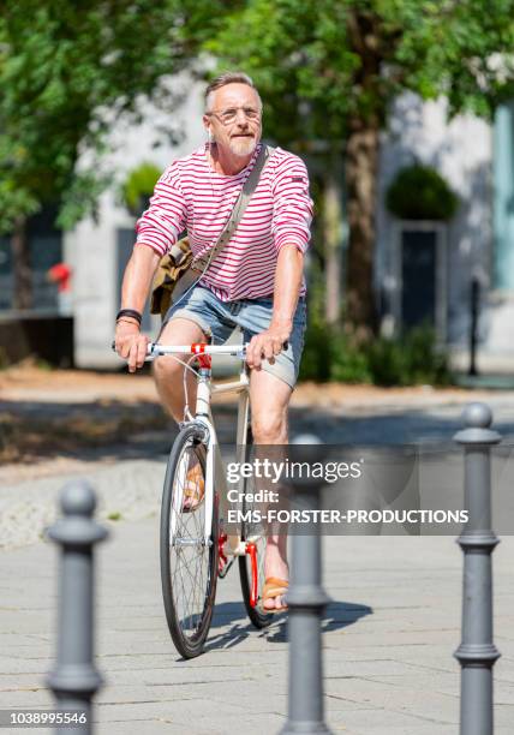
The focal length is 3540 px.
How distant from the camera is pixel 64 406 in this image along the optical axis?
3188 centimetres

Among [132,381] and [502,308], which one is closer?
[132,381]

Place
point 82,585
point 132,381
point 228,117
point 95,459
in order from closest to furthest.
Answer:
point 82,585 → point 228,117 → point 95,459 → point 132,381

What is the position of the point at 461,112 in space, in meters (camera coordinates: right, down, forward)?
(1.96, -2.45, 33.97)

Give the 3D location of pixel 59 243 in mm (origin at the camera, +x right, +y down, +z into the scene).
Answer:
(-3319, -2088, 59528)

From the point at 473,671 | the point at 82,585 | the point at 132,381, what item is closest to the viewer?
the point at 82,585

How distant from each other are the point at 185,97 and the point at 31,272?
726 inches

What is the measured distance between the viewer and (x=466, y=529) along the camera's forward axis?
324 inches

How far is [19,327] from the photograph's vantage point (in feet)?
138

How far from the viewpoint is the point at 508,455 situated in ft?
68.4

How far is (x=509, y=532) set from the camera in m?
18.2

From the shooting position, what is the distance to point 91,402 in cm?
3291

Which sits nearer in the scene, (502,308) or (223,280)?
(223,280)

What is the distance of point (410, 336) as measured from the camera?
1577 inches

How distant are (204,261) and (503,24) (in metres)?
21.6

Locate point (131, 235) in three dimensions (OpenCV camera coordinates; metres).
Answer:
(-2.06, -2.16, 58.19)

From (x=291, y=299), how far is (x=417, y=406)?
21.6 m

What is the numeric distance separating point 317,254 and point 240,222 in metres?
41.9

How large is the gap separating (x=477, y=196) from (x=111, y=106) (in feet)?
51.8

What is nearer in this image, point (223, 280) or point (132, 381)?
point (223, 280)

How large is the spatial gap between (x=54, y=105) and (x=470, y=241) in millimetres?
18109

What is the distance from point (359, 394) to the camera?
3619 centimetres

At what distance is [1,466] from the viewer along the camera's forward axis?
22228 millimetres
